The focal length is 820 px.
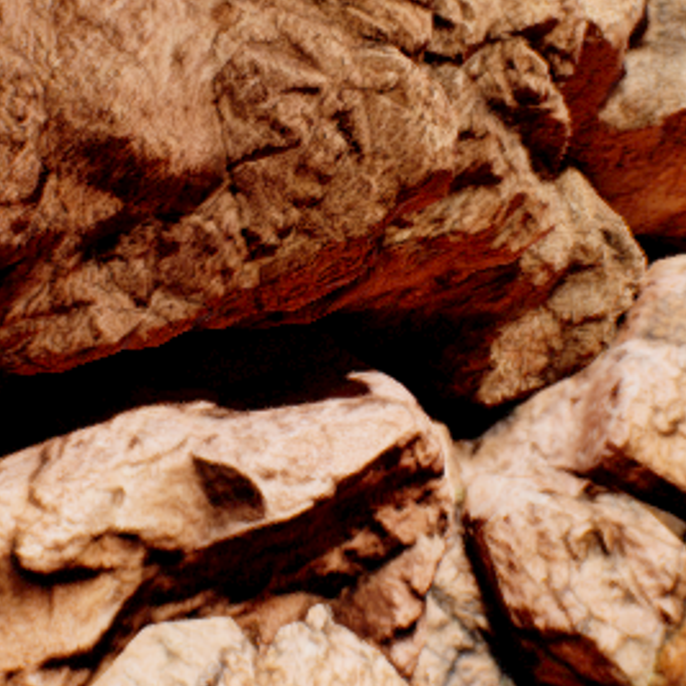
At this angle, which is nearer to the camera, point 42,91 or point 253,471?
point 42,91

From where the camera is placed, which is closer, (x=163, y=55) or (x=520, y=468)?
(x=163, y=55)

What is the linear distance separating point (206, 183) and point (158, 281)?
1707mm

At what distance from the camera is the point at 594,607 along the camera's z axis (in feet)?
53.0

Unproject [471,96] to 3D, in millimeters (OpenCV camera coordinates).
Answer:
(2249, -4393, 14116)

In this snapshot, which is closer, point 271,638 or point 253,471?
point 253,471

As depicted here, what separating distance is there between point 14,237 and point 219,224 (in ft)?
9.60

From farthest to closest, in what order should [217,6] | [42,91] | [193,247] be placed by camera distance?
[193,247] > [217,6] > [42,91]

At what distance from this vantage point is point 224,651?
43.9ft

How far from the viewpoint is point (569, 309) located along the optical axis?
19.4 metres

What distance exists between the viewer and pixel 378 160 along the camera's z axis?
1189cm

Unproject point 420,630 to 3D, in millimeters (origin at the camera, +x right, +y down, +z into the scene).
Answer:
(1387, 5245, 16805)

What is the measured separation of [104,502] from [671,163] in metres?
15.1

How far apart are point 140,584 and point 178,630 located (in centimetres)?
115

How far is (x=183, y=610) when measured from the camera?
13592mm

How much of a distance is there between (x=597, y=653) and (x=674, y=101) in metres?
11.5

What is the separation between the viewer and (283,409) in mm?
14700

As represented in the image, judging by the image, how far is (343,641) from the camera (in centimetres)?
1601

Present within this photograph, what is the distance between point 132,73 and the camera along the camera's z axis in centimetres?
1061

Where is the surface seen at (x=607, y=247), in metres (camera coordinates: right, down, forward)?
(6.05, -2.31, 19.20)

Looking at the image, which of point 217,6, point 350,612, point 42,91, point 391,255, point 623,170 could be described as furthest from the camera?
point 623,170

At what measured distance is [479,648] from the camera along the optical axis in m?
17.7

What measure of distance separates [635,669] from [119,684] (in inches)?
346
